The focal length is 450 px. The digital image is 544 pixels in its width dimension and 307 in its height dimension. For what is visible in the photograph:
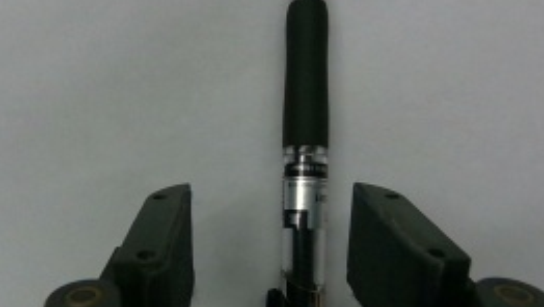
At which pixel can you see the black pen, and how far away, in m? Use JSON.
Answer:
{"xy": [304, 210], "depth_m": 0.100}

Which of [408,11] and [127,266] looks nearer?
[127,266]

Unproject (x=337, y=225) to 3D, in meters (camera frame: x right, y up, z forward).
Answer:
(0.018, -0.020, 0.124)

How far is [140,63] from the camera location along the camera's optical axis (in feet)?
0.441

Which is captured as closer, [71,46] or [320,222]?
[320,222]

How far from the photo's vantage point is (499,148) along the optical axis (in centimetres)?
12.4

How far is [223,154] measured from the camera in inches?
5.07

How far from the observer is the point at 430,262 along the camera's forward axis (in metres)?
0.070

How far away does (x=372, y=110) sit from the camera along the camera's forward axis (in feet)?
0.419

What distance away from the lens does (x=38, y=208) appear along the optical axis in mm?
130

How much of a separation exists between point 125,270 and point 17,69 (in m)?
0.100

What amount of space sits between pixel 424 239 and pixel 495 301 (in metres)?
0.014

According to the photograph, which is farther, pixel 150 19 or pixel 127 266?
pixel 150 19

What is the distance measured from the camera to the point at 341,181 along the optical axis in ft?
0.411

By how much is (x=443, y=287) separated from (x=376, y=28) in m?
0.082

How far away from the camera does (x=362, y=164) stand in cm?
12.6

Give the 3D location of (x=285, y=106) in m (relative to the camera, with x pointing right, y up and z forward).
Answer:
(0.003, 0.012, 0.123)

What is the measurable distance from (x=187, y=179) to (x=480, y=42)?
0.290 ft
